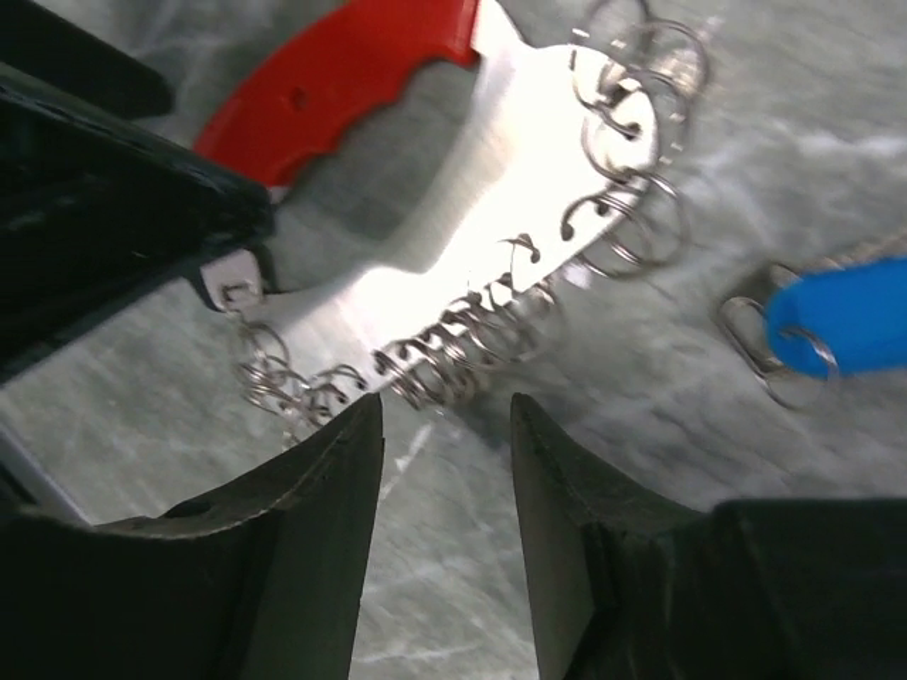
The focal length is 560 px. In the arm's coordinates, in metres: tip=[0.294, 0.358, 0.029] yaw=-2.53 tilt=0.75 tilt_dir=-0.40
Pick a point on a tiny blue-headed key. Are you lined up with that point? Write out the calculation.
Tiny blue-headed key: pixel (852, 308)
Spot straight below the gripper: (469, 389)
Offset right in the picture ≈ 0.088 m
Offset up in the picture ≈ 0.033 m
Picture right, in the arm's axes = (cos(yaw), sin(yaw)) = (cos(-2.53), sin(-2.53)) = (-0.819, -0.574)
Picture up, in the arm's axes = (-sin(yaw), cos(yaw)) = (0.574, -0.819)
Move = offset right · picture right + offset up · picture up = 0.088 · (-0.819, -0.574) + 0.033 · (0.574, -0.819) = (-0.053, -0.078) m
Goal = tip + move = (0.294, 0.358) + (-0.053, -0.078) = (0.241, 0.280) m
Length of the move = √((-0.053)² + (-0.078)²) = 0.094 m
Lined up (within 0.02 m)? 0.094 ≥ 0.02, so no
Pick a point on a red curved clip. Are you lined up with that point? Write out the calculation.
Red curved clip: pixel (347, 67)
Spot straight below the gripper: (469, 389)
Offset right in the picture ≈ -0.030 m
Offset up in the picture ≈ 0.087 m
Picture right, in the arm's axes = (cos(yaw), sin(yaw)) = (cos(-2.53), sin(-2.53)) = (-0.819, -0.574)
Picture up, in the arm's axes = (-sin(yaw), cos(yaw)) = (0.574, -0.819)
Move = offset right · picture right + offset up · picture up = -0.030 · (-0.819, -0.574) + 0.087 · (0.574, -0.819) = (0.075, -0.054) m
Goal = tip + move = (0.294, 0.358) + (0.075, -0.054) = (0.369, 0.304) m
Length of the move = √(0.075² + (-0.054)²) = 0.092 m
Lined up (within 0.02 m)? 0.092 ≥ 0.02, so no
